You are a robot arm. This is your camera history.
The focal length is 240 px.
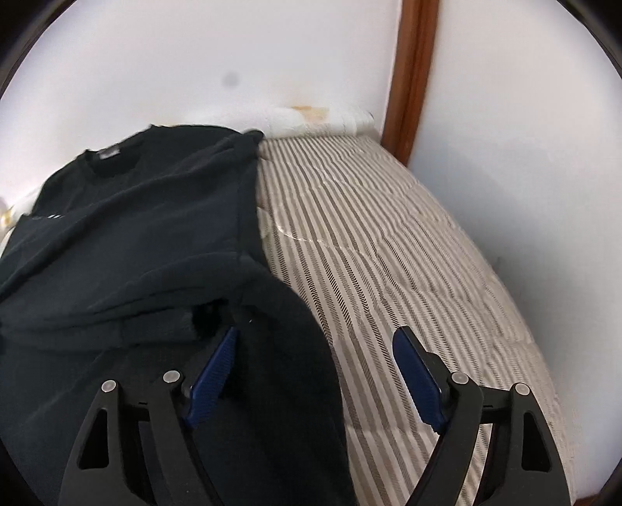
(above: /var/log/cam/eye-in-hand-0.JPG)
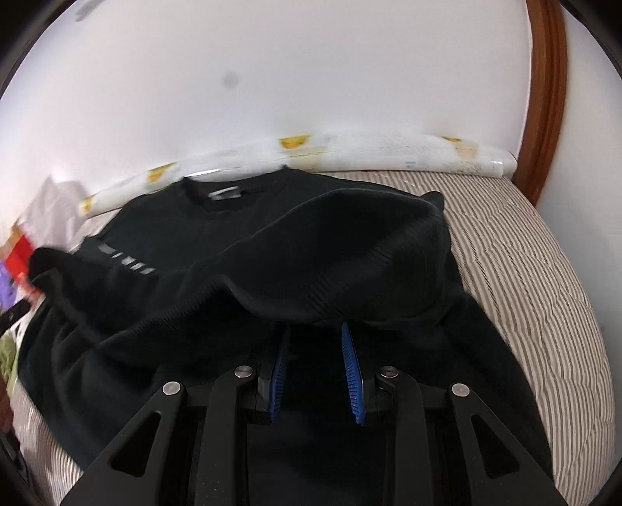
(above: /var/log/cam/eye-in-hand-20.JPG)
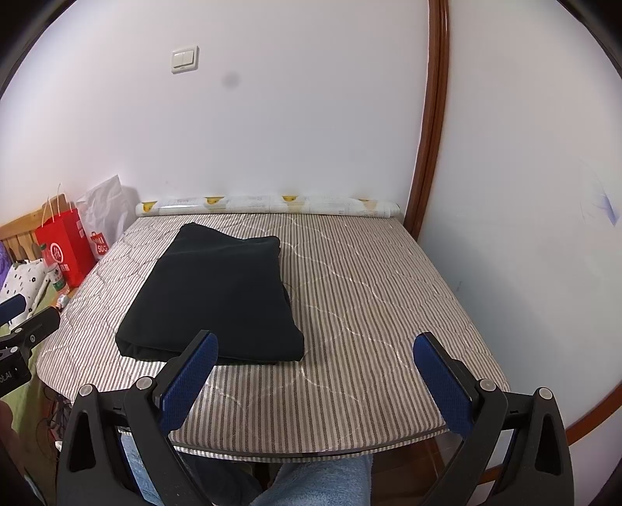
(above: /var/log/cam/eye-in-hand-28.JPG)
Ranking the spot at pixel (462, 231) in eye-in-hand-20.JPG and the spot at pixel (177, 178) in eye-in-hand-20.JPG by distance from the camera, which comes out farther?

spot at pixel (177, 178) in eye-in-hand-20.JPG

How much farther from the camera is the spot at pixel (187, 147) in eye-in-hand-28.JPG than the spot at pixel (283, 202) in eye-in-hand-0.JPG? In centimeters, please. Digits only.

38.8

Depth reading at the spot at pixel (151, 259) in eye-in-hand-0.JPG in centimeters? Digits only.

15.0

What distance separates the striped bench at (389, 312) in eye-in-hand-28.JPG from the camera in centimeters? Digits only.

43.0

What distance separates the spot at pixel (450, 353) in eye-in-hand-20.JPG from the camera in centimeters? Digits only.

14.4

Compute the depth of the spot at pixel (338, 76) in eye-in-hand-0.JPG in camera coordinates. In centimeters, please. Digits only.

33.3

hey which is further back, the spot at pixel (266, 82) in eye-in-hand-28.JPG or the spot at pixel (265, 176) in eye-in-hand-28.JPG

spot at pixel (265, 176) in eye-in-hand-28.JPG

